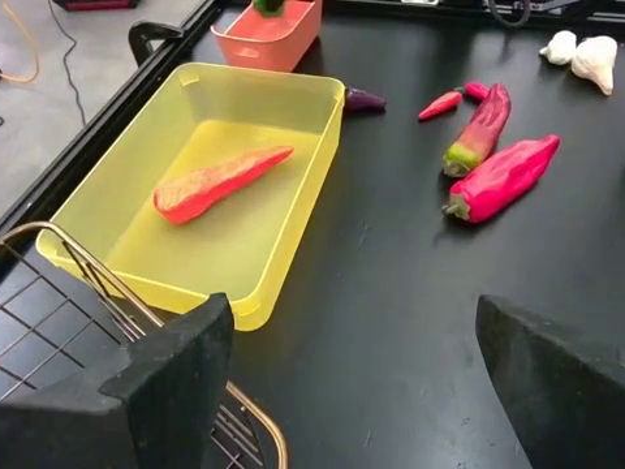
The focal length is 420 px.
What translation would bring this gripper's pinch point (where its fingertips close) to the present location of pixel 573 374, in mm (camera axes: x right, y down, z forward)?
(33, 4, -39)

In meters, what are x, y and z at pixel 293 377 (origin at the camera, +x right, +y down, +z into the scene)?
(-0.014, 0.106, 0.313)

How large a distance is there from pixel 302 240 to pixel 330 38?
33.6cm

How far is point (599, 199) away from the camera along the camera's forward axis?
381mm

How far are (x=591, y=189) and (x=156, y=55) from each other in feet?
1.765

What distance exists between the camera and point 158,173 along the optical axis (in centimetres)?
43.5

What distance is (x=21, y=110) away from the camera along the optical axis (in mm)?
2076

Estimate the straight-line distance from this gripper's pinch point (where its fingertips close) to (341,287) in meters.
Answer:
0.246

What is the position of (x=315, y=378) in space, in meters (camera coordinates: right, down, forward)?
(0.003, 0.107, 0.311)

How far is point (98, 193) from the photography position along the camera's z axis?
1.211ft

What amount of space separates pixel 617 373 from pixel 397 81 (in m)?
0.493

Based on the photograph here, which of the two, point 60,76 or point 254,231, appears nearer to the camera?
point 254,231

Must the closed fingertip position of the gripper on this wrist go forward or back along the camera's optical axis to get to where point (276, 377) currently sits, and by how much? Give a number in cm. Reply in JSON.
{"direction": "forward", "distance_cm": 20.5}

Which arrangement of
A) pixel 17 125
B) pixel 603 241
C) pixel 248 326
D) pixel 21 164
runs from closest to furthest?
pixel 248 326, pixel 603 241, pixel 21 164, pixel 17 125

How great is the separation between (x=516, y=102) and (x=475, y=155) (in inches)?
5.38

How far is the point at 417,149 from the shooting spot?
43.9cm

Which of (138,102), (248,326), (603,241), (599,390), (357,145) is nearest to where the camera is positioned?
(599,390)

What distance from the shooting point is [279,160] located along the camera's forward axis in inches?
16.92

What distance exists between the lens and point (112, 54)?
7.551ft

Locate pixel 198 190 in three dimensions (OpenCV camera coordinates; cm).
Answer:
(-10.5, -4.0, 39.1)

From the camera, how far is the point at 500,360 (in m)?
0.093

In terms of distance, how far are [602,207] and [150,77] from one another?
53.1cm

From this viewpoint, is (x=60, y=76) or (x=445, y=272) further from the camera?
(x=60, y=76)

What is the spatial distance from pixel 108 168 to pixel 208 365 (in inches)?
13.38

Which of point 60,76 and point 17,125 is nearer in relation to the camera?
point 17,125

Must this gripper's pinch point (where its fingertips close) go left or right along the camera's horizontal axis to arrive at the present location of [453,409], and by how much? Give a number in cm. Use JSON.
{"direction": "right", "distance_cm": 8.7}

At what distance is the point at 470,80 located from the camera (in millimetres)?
499
